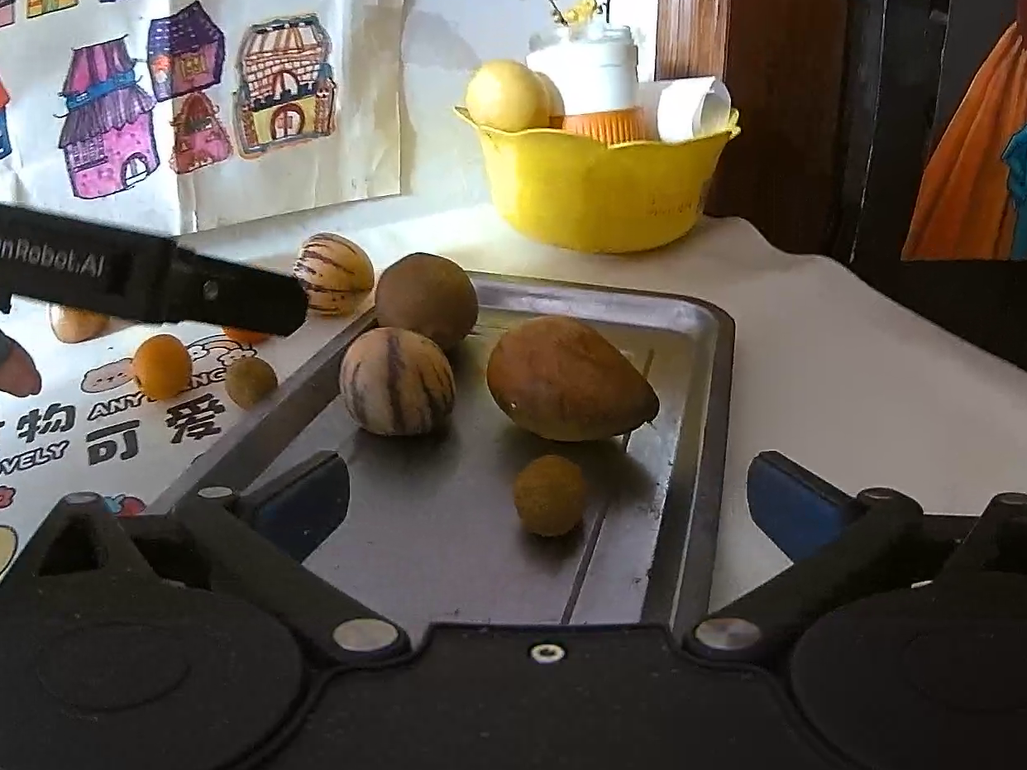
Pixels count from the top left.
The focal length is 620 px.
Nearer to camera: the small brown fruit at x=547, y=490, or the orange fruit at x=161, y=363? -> small brown fruit
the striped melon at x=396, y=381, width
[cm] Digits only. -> 5.0
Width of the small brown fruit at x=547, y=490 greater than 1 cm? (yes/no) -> yes
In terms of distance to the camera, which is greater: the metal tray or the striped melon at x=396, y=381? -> striped melon
